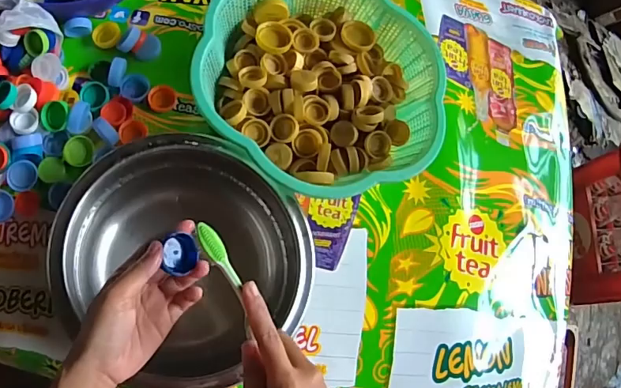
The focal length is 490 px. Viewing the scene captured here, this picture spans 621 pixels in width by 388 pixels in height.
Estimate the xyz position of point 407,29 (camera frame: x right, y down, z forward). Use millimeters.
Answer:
(116, -186, 528)

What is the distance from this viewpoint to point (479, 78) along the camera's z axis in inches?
25.23

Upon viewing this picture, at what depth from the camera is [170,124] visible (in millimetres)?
503

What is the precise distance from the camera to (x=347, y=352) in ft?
1.595

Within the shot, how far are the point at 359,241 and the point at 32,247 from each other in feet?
1.121

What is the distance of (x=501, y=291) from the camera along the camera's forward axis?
55.1cm

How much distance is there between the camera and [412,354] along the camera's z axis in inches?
19.78

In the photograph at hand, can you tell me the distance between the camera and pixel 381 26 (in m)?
0.542

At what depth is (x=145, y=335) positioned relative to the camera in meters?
0.337

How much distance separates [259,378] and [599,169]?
794 mm

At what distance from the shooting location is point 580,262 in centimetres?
85.5

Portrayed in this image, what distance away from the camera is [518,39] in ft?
2.244

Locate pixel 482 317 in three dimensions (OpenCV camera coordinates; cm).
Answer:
(20.7, 13.9, 53.5)

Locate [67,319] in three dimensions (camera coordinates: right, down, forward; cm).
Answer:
(-20.1, 10.5, 36.2)
